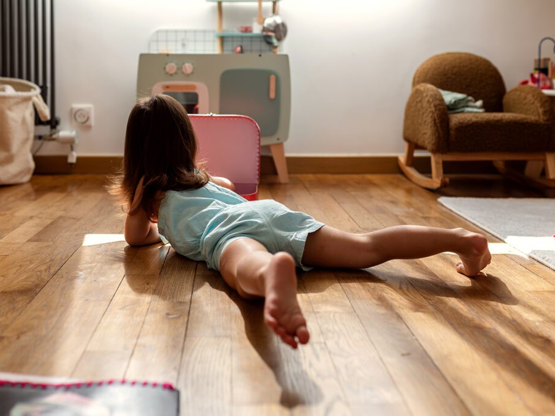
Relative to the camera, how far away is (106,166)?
126 inches

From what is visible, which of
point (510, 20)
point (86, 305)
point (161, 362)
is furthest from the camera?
point (510, 20)

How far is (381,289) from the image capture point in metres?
1.41

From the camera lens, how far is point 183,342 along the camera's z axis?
1.10 metres

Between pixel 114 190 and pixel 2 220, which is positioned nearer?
pixel 114 190

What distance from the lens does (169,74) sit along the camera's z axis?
9.46 ft

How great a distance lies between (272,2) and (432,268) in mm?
1914

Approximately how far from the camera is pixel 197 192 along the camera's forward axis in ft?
5.09

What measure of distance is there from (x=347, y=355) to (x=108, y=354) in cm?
38

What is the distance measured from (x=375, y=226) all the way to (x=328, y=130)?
135cm

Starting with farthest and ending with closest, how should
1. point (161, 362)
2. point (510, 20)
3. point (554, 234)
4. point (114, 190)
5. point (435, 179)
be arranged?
point (510, 20)
point (435, 179)
point (554, 234)
point (114, 190)
point (161, 362)

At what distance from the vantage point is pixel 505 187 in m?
2.92

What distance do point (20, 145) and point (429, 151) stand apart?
67.2 inches

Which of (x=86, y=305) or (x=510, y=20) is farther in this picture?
(x=510, y=20)

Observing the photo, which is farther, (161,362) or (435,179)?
(435,179)

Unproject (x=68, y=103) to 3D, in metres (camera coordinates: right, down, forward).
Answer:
(-1.00, -0.50, 3.17)

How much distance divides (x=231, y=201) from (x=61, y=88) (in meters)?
1.90

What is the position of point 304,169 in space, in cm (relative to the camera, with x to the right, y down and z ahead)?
(13, -19, 332)

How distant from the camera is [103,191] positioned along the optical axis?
2674mm

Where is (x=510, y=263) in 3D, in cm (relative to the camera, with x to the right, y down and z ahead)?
(57, 14, 164)

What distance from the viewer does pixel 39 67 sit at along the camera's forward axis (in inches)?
118

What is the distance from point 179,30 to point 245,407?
8.40ft

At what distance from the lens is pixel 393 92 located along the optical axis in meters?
3.32
